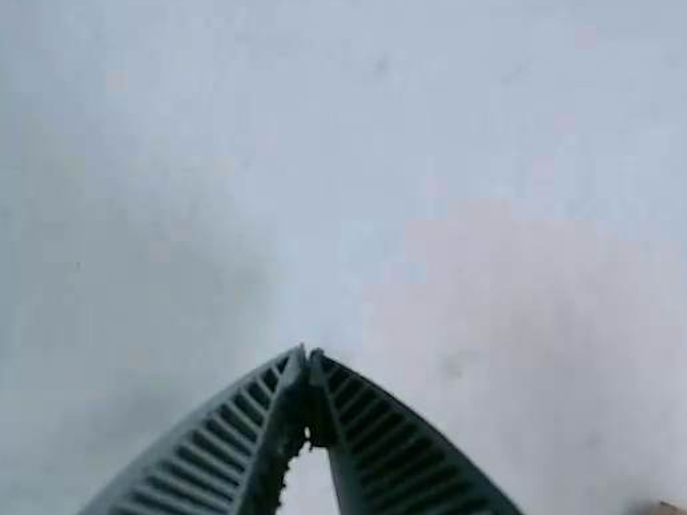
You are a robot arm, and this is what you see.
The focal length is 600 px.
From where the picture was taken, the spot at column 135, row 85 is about 0.159 m away.
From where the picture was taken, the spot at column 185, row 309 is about 0.152 m away.
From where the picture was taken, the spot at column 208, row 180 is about 0.157 m away.
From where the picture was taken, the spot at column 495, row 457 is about 0.156 m away.
